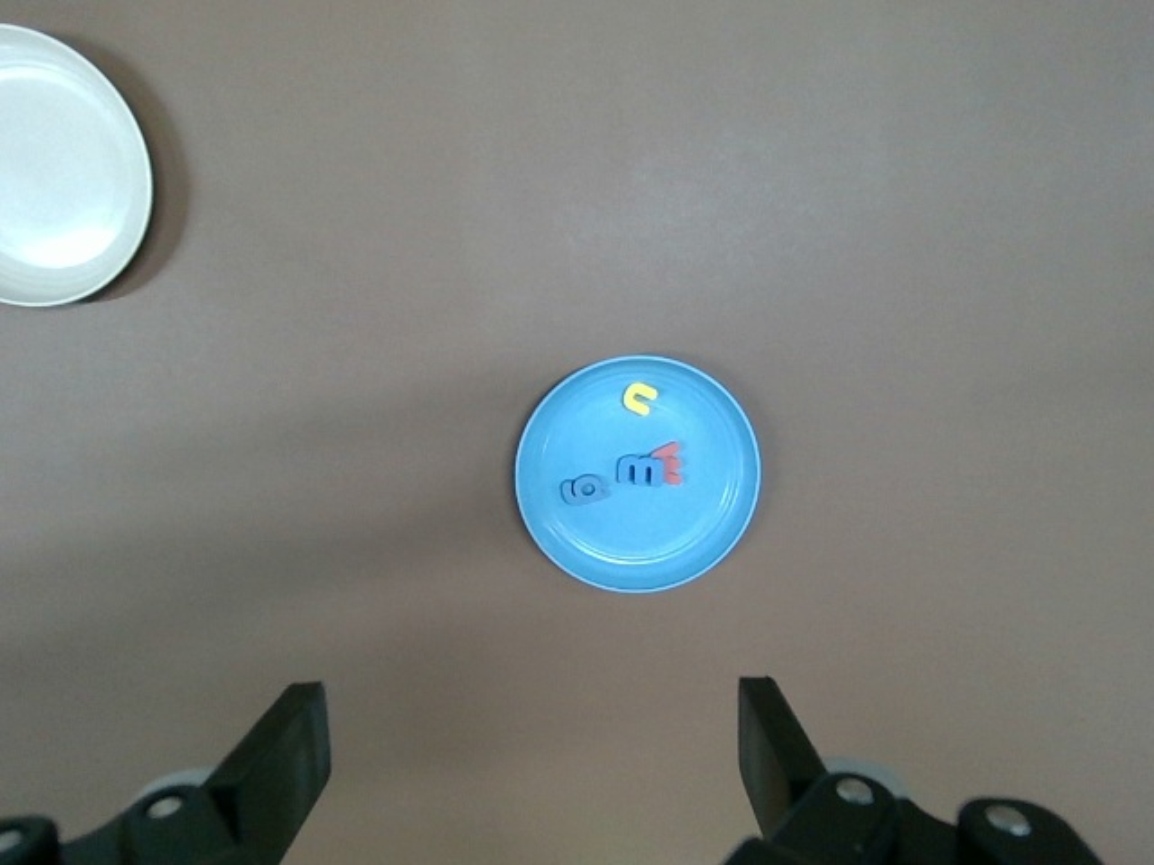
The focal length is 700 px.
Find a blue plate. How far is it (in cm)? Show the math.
Position in the image: (639, 460)
Edge pixels: (516, 473), (760, 473)
Span in pixels = 760 - 516 = 244 px
Real span ~ 19.7 cm
Depth = focal length * real span / span in pixels = 700 * 19.7 / 244 = 56.5 cm
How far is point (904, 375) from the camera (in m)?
0.572
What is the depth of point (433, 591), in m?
0.606
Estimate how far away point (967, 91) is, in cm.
53.1
